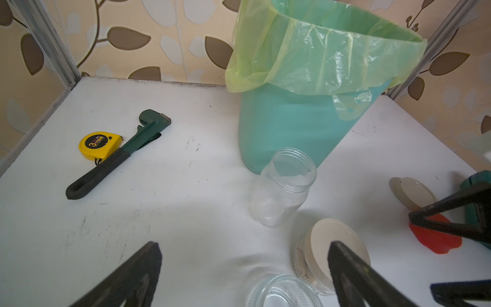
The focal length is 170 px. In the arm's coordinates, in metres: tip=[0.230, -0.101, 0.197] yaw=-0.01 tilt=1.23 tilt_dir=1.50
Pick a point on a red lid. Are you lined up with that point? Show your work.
Red lid: at (435, 239)
Going straight down, the gripper lands at: (218, 294)
Gap right in the picture ≈ 0.380 m
Gap up in the picture ≈ 0.077 m
Picture right, in the arm's axes = (cos(yaw), sin(yaw)) = (cos(-0.01), sin(-0.01)) = (1.000, -0.010)
Picture up, in the arm's axes = (-sin(yaw), cos(yaw)) = (0.010, 1.000)
Move = gap right × picture right + gap up × picture up = 0.380 × (1.000, -0.010) + 0.077 × (0.010, 1.000) = (0.381, 0.073) m
New position = tip + move = (0.230, -0.101) + (0.381, 0.073) = (0.611, -0.028) m
Distance to move = √(0.381² + 0.073²) = 0.388 m
Lined up (within 0.02 m)? 0.388 ≥ 0.02, so no
